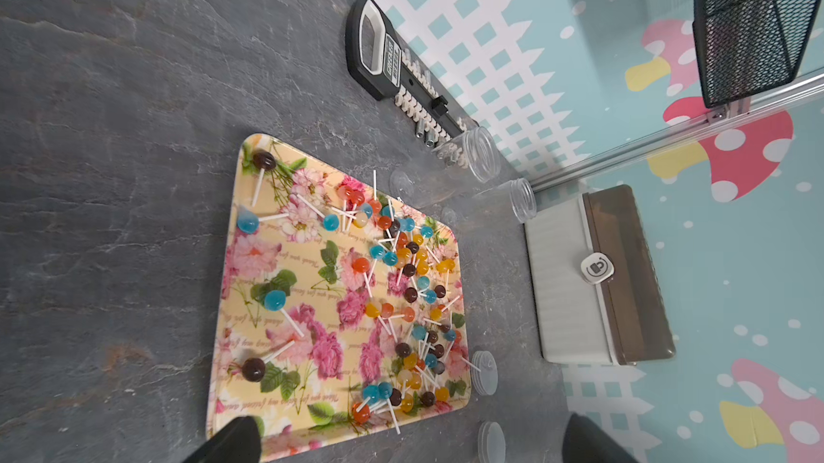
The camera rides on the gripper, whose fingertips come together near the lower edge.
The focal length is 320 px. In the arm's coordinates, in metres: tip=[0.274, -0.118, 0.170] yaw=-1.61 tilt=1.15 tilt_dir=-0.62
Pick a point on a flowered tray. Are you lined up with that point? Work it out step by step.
Flowered tray: at (296, 258)
Spot straight below the gripper: (200, 418)
Error right in the image ≈ 0.042 m
Error up in the image ≈ 0.106 m
Image right, in the arm's axes = (cos(yaw), sin(yaw)) = (cos(-1.61), sin(-1.61)) = (-0.039, -0.999)
Image up, in the arm's axes = (-sin(yaw), cos(yaw)) = (0.999, -0.039)
Move = error right × image right + error up × image up = 0.042 × (-0.039, -0.999) + 0.106 × (0.999, -0.039) = (0.104, -0.046) m
Target = tip + move = (0.274, -0.118) + (0.104, -0.046) = (0.378, -0.164) m
Distance to move = √(0.104² + (-0.046)²) = 0.114 m
Lined up (within 0.02 m)? 0.114 ≥ 0.02, so no
